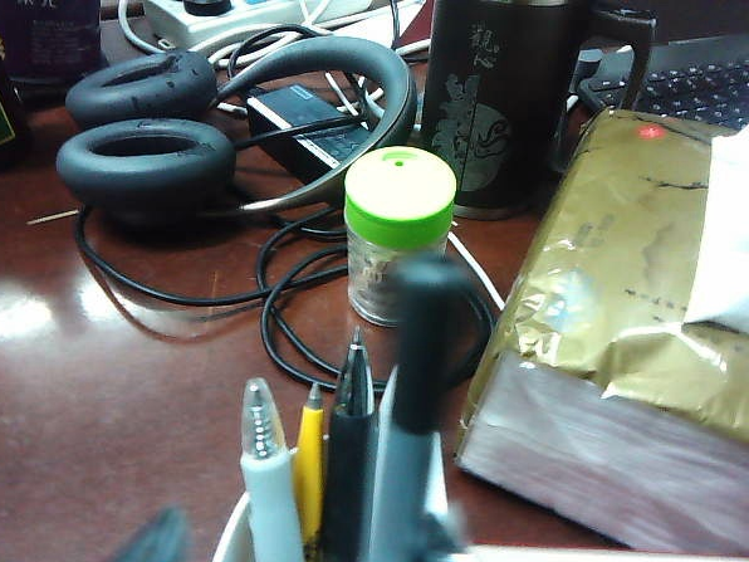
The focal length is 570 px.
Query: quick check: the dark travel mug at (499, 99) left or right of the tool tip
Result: Right!
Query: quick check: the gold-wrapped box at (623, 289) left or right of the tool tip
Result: Right!
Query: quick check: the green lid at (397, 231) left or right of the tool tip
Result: Right!
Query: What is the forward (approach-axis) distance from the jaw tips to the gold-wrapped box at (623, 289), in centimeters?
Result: It's 10.5 cm.
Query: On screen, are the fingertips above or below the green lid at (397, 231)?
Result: In the frame, the fingertips are below the green lid at (397, 231).
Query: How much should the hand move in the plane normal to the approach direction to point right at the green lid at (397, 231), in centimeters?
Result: The gripper should go 2.4 cm to the right and 2.3 cm down.
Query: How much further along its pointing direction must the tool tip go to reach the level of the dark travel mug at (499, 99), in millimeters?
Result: Approximately 261 mm.
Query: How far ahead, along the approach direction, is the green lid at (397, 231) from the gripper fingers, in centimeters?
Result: About 16.5 cm, forward only.
